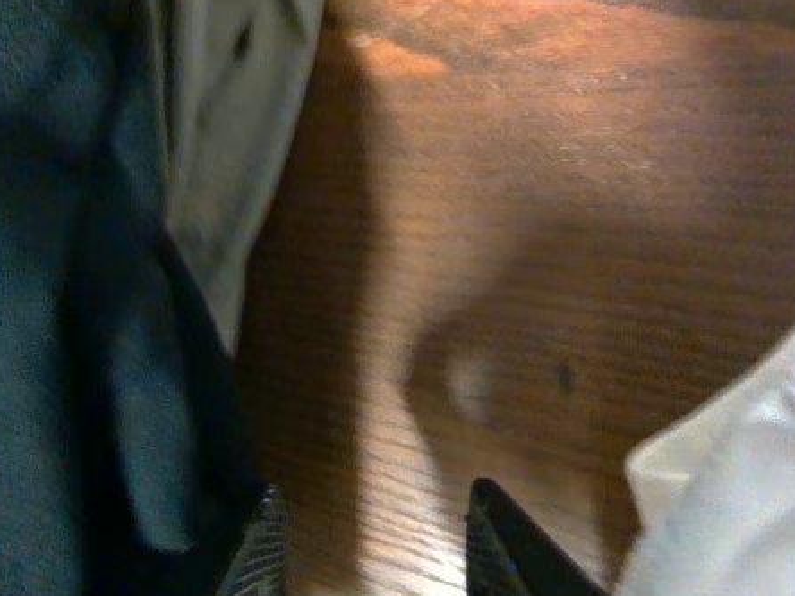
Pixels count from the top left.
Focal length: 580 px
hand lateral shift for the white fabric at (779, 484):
7.6 centimetres to the right.
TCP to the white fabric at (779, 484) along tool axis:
0.8 centimetres.
